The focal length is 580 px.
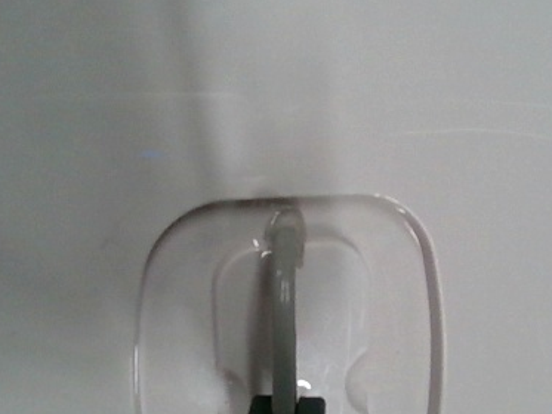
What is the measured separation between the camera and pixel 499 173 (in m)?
0.180

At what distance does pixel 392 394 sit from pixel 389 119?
0.090 m

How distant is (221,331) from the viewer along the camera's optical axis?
17.4 centimetres

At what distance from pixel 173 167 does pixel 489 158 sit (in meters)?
0.098

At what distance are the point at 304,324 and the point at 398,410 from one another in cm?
4.5

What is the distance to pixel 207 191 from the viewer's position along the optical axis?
168mm

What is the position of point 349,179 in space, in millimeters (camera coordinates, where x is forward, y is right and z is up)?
(173, 22, 8)

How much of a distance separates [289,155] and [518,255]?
8.5cm

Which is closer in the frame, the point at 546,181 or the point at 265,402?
the point at 265,402

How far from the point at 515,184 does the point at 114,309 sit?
0.429 feet

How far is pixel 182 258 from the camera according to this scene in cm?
17.1

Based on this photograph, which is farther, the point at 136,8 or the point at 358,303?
the point at 358,303

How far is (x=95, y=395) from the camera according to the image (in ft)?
0.567

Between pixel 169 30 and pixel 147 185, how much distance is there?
0.141 feet

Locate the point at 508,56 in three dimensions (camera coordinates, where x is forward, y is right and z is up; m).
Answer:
(0.176, 0.073, 0.047)

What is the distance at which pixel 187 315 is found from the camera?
17.3cm

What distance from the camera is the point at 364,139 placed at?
171 millimetres

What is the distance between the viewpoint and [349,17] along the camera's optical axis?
0.549 feet

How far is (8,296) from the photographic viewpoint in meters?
0.165

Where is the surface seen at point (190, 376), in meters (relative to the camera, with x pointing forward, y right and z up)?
(0.175, -0.026, -0.052)
